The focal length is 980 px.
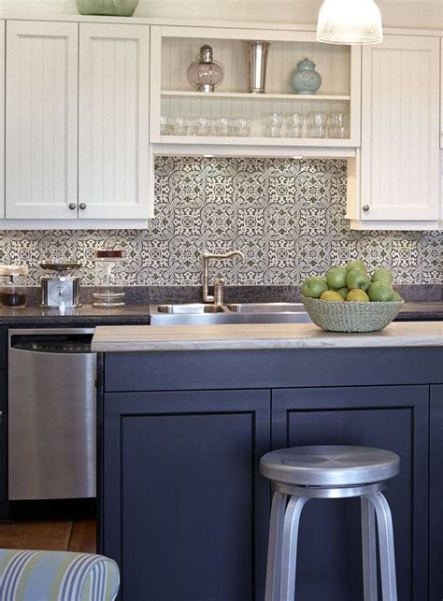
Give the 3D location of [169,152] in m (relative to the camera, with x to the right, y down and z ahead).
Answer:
(-0.26, -0.74, 4.90)

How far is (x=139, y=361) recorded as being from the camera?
2.96m

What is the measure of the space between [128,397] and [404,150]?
8.67 ft

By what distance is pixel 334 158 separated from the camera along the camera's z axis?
5.23 metres

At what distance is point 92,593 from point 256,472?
119 centimetres

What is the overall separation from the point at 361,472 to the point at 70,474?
2288 mm

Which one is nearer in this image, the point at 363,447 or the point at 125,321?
the point at 363,447

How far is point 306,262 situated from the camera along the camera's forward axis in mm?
5363

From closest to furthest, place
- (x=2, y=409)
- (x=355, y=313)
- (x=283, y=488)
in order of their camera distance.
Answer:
(x=283, y=488), (x=355, y=313), (x=2, y=409)

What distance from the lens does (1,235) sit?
16.8ft

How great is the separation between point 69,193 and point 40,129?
34cm

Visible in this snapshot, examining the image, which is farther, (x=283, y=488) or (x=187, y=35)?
(x=187, y=35)

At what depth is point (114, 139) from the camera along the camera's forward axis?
4.83 metres

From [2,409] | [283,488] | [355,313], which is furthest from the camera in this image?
[2,409]

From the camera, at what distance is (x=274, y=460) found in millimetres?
2639

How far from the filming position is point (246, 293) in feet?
17.4

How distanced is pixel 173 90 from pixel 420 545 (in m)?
2.81

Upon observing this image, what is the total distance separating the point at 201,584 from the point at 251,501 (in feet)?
0.98

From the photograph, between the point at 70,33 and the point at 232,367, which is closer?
the point at 232,367

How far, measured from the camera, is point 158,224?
17.2 ft

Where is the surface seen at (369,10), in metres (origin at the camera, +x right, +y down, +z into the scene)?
(0.50, -0.98, 3.30)

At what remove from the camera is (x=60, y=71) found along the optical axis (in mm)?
4781

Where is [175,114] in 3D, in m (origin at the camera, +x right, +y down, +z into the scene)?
(-0.24, -0.96, 5.02)
